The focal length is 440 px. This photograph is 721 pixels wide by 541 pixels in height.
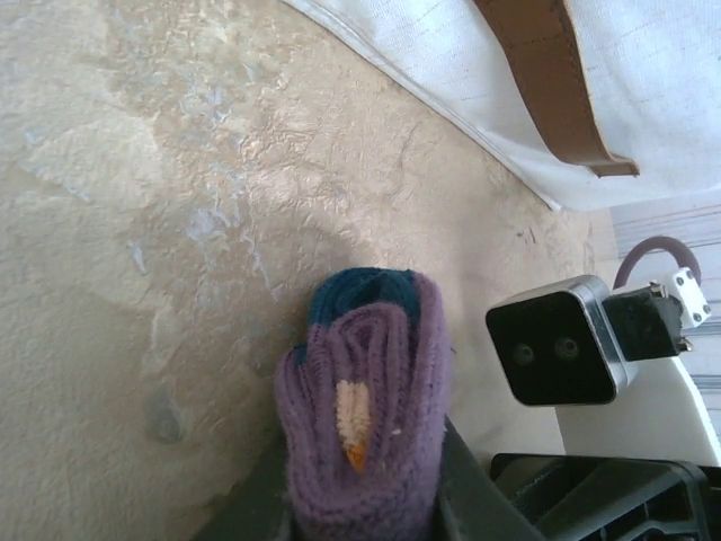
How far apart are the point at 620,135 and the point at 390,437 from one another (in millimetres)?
197

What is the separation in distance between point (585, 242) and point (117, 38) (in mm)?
419

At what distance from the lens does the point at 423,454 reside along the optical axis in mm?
65

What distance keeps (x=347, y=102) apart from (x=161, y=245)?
0.274ft

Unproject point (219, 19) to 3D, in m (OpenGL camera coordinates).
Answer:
(-0.033, 0.060, -0.106)

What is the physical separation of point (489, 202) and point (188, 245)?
17.7 centimetres

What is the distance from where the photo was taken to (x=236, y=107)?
106 millimetres

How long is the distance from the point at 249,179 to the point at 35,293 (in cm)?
5.2

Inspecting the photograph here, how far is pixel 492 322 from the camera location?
0.17 metres

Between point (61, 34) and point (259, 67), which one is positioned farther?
point (259, 67)

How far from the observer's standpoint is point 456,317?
180 millimetres

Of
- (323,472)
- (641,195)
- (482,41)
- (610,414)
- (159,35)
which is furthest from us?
(641,195)

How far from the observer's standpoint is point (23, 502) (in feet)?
0.21

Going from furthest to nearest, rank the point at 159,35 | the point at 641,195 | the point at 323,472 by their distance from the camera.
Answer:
the point at 641,195 → the point at 159,35 → the point at 323,472

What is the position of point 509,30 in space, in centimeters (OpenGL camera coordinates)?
(4.5, 6.9, -12.8)

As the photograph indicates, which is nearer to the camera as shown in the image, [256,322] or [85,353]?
[85,353]

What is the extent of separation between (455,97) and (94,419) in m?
0.16

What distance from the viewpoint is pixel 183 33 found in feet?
0.32

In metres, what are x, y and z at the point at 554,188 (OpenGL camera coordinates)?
(0.127, 0.050, -0.278)

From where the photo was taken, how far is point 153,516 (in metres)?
0.08

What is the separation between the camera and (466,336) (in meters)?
0.18

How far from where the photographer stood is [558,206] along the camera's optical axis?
324 millimetres
